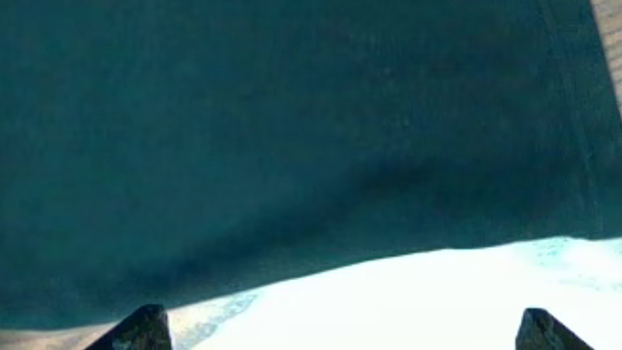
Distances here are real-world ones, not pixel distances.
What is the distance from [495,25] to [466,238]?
0.313ft

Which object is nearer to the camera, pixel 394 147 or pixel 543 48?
pixel 543 48

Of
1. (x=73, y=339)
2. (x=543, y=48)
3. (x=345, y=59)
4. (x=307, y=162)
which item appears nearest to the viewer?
(x=543, y=48)

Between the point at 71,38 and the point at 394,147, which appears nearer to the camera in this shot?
the point at 394,147

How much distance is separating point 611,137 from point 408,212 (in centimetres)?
9.2

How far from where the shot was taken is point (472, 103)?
10.05 inches

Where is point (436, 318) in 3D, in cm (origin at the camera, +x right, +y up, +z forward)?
(6.0, -6.8, 29.5)

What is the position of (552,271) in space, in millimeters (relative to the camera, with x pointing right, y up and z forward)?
(107, -42, 271)

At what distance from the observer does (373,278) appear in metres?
0.297

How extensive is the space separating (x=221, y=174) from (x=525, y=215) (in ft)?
0.464

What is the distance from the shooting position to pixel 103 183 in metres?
0.320

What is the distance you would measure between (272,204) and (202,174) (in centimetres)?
3.7

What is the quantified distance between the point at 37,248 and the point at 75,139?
71 mm

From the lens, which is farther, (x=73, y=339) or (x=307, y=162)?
(x=73, y=339)

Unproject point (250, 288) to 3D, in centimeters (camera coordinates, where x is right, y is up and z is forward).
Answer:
(-3.0, -5.6, 31.7)

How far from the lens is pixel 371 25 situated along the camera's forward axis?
0.256m

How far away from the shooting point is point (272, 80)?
27.6 centimetres

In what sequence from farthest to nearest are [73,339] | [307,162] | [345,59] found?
[73,339] > [307,162] > [345,59]

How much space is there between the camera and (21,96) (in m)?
0.316

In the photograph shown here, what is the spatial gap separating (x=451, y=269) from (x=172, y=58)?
161 millimetres

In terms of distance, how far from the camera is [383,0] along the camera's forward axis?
0.251 metres

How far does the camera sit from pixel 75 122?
1.026 ft

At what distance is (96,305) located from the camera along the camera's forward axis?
1.140ft
